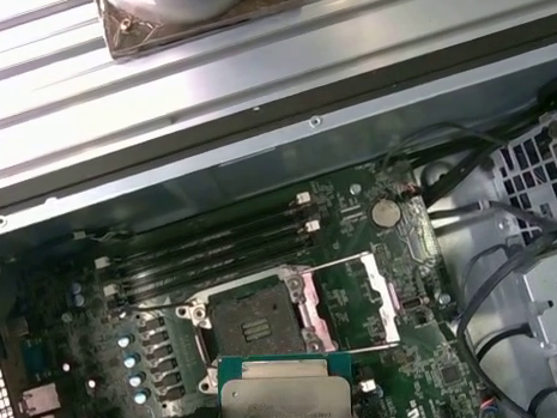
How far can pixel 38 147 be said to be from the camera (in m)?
0.372

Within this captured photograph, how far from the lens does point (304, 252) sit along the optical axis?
342 millimetres

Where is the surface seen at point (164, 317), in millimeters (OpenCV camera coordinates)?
(-82, 78, 333)

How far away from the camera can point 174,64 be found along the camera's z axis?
0.387 meters

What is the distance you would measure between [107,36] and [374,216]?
0.824 feet

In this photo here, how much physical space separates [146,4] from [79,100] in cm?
9.1

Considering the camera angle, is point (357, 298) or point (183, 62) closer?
point (357, 298)

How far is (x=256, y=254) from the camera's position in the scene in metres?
0.340

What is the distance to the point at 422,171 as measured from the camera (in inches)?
14.65

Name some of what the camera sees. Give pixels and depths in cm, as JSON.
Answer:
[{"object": "cpu cover", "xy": [357, 298], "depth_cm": 33.9}]

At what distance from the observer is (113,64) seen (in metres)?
0.386

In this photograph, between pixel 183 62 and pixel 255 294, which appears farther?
pixel 183 62

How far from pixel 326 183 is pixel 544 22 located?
172 mm

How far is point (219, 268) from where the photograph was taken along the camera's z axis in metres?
0.338

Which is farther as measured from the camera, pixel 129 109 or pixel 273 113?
pixel 129 109

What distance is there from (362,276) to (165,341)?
0.148 metres

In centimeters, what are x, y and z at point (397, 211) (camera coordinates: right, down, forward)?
(8.4, 0.2, 34.3)

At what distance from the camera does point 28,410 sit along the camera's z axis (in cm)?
29.3
